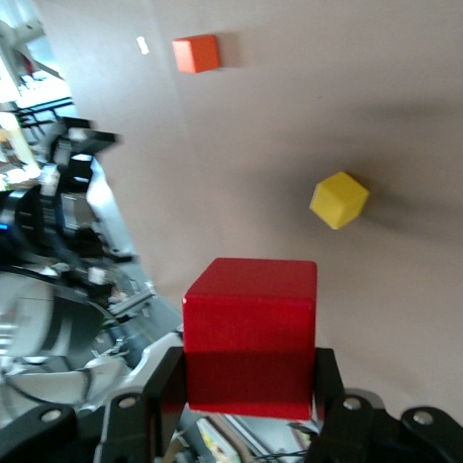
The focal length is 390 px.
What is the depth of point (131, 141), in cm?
111.3
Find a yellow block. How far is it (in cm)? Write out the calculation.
Location: (339, 200)
Opposite edges: (321, 217), (355, 181)
Span in the image = √((355 − 321)² + (217 − 181)²) = 50 px
True span ≈ 6.6 cm
Distance = focal length × true span / span in the image = 390 × 6.6 / 50 = 51.5 cm
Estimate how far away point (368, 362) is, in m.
0.693
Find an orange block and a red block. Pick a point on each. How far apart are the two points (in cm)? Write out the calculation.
Orange block: at (197, 53), depth ≈ 61.7 cm
Red block: at (249, 308), depth ≈ 14.4 cm
Offset across the image ≈ 32.8 cm
Depth offset = 61.7 − 14.4 = 47.3 cm
Total distance = √(offset across the image² + depth offset²) = √(32.8² + 47.3²) = 57.6 cm
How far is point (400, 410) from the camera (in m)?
0.683
